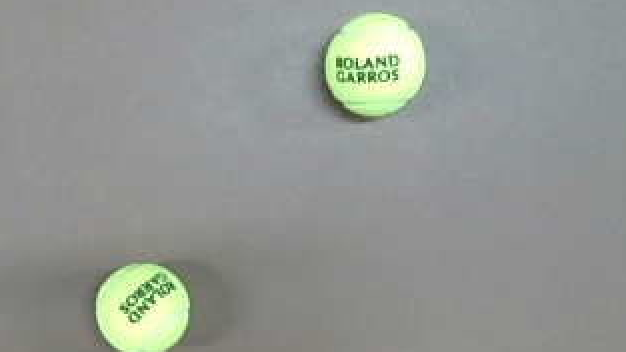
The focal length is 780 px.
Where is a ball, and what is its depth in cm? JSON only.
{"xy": [373, 67], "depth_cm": 50.9}
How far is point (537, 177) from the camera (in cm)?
58.3
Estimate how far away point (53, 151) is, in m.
0.580
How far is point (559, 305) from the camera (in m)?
0.600
